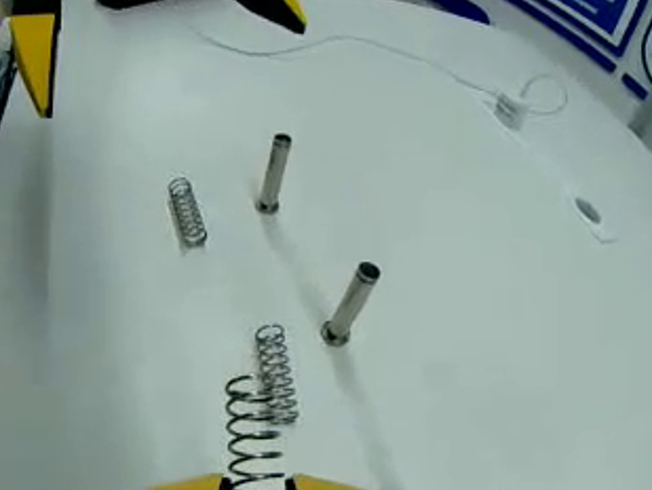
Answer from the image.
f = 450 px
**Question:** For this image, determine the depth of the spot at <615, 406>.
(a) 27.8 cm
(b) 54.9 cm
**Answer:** a

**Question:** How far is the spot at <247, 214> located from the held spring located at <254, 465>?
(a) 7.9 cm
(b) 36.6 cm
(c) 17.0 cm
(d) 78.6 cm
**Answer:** c

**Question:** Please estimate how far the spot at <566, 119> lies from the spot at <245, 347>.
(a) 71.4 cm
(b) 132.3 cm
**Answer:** a

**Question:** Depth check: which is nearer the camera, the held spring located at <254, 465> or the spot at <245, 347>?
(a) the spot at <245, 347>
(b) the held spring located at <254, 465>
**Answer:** b

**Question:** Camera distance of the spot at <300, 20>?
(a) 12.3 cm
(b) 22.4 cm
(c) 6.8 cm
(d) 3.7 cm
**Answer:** b

